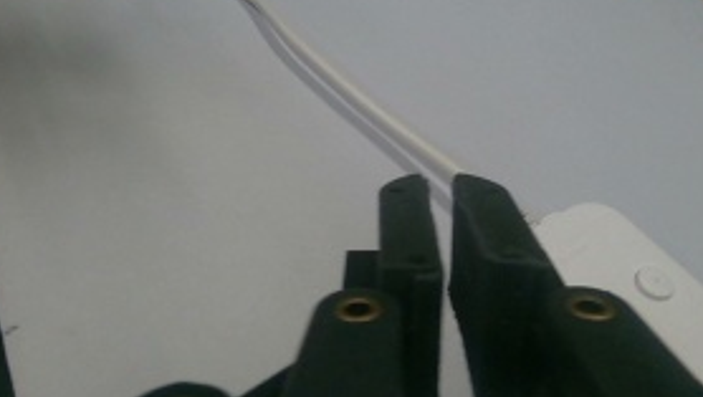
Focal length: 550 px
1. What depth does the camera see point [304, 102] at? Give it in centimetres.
The camera is 32.0 centimetres from point [304, 102].
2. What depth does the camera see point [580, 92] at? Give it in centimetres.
That's 33.3 centimetres.
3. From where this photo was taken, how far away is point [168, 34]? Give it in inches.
Point [168, 34] sits about 14.2 inches away.
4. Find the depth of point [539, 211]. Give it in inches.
It's about 10.7 inches away.
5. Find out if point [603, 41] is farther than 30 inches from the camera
no
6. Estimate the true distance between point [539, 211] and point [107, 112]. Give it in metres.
Somewhere around 0.239 metres.
